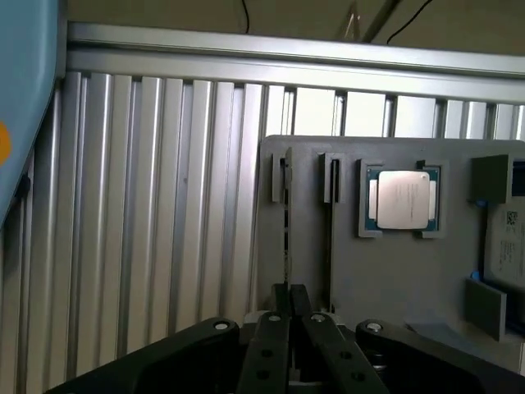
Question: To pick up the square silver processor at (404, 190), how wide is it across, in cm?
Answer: 3.9

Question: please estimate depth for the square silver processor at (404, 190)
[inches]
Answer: 9.3

